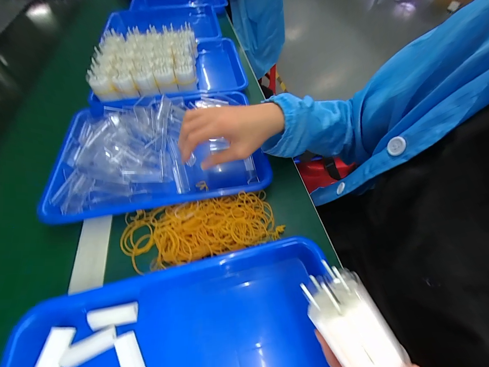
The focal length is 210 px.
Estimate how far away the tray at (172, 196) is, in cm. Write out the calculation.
Edge pixels: (36, 207), (271, 167)
Real size ≈ 41.8 cm
Size in the image = √((271 - 36)² + (207 - 167)²) = 238 px
Distance from the camera = focal length · real size / size in the image = 210 · 41.8 / 238 = 36.9 cm
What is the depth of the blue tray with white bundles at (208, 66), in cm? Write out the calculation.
Edge pixels: (89, 84), (243, 70)
Real size ≈ 37.4 cm
Size in the image = √((243 - 89)² + (84 - 70)²) = 155 px
Distance from the camera = focal length · real size / size in the image = 210 · 37.4 / 155 = 50.7 cm
